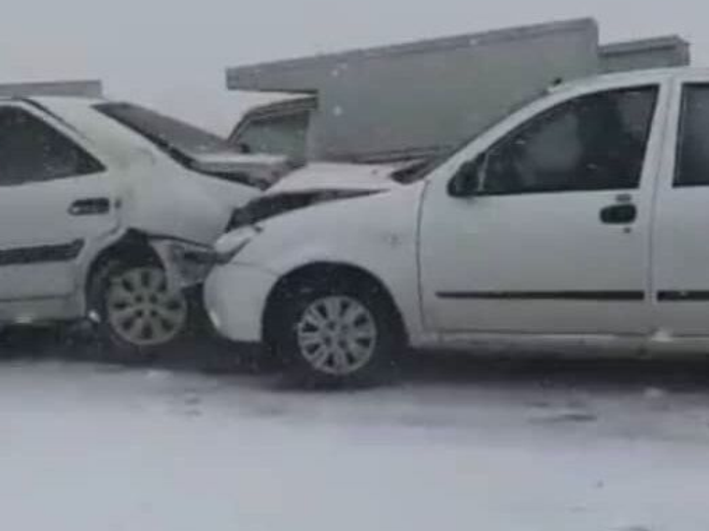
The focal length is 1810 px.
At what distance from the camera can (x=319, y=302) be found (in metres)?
8.48

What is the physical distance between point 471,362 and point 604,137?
5.22 feet

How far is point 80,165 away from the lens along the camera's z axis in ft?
30.8

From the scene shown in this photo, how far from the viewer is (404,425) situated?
7.63 meters

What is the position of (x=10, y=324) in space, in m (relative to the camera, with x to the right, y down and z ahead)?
(-1.81, 0.31, 9.52)

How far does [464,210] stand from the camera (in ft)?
27.0

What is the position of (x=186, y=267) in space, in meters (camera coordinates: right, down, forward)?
(-0.84, 0.01, 9.11)

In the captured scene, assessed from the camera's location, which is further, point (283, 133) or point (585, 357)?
point (283, 133)

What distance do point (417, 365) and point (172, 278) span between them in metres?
1.31

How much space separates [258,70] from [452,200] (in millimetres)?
3715

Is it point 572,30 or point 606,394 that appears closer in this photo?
point 606,394

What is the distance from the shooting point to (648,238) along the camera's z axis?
313 inches

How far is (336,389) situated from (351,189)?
37.7 inches

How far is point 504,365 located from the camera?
908 centimetres

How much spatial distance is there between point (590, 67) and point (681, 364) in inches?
103

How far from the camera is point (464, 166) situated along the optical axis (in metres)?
8.26

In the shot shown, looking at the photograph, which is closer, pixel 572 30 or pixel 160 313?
pixel 160 313

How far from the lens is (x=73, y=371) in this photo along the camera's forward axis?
30.3 ft

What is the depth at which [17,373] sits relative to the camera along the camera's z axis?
9232 millimetres

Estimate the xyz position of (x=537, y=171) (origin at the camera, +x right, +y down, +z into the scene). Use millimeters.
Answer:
(828, -427, 8200)

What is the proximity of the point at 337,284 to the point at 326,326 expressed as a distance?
0.20m
